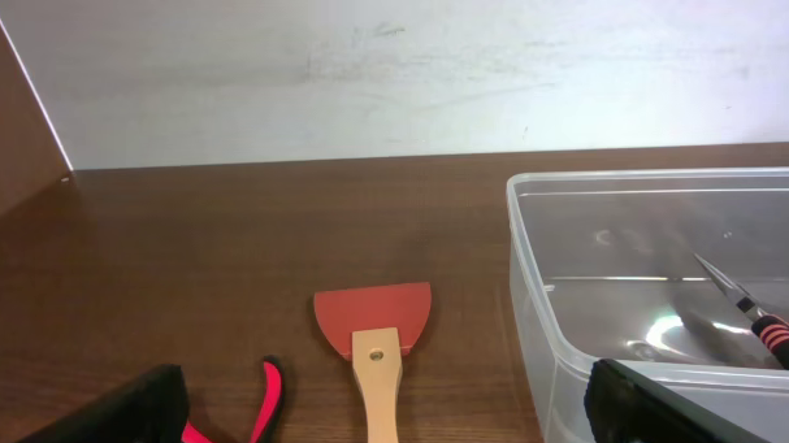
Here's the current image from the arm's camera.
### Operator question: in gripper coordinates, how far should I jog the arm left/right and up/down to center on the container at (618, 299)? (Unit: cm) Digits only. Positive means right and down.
[18.7, 12.7]

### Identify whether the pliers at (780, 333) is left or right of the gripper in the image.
right

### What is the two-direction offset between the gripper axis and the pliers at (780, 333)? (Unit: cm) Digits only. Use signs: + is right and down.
[24.9, 10.1]

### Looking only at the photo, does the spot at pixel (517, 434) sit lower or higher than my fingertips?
lower

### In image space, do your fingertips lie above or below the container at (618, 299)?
below

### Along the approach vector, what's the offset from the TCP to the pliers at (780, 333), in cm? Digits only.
14.1

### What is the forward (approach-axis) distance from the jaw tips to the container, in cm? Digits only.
21.6

